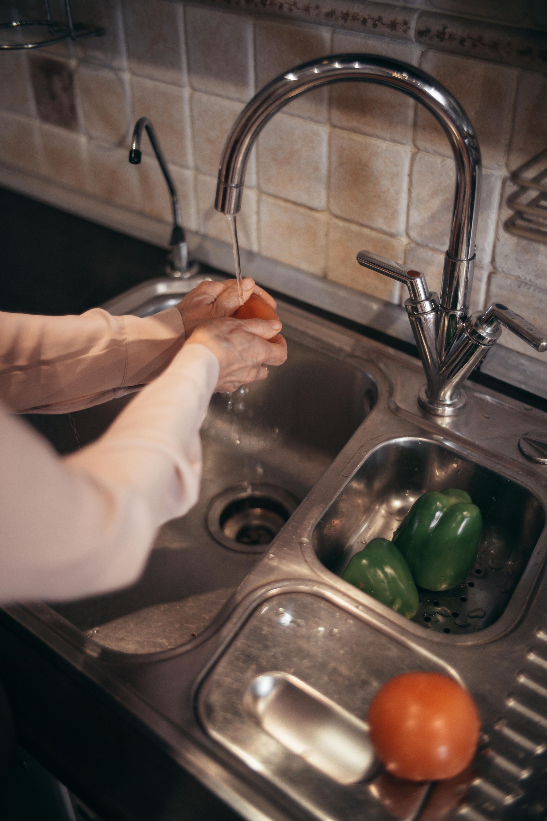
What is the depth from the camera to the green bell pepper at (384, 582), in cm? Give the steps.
Edge pixels: (348, 563), (418, 607)
Actual size across the line of sight ≈ 9.1 cm
Size in pixels = √((418 - 348)² + (607 - 563)²) = 83 px
Focal length ≈ 660 px
Depth = focal length · actual size / size in pixels = 660 · 9.1 / 83 = 72.4 cm
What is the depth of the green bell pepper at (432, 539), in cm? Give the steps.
Edge pixels: (437, 491), (437, 590)
Actual size across the line of sight ≈ 11.6 cm
Size in pixels = 590 - 491 = 99 px
Depth = focal length · actual size / size in pixels = 660 · 11.6 / 99 = 77.3 cm
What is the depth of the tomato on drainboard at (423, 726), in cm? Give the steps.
Edge pixels: (367, 722), (480, 722)
Actual size across the line of sight ≈ 9.2 cm
Size in pixels = 480 - 367 = 113 px
Depth = focal length · actual size / size in pixels = 660 · 9.2 / 113 = 53.7 cm
